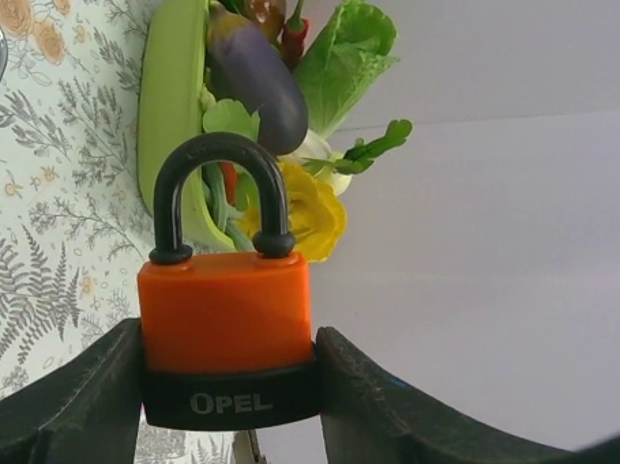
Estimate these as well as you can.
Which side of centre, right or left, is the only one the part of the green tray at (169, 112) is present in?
left
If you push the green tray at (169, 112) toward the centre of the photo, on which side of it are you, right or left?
left
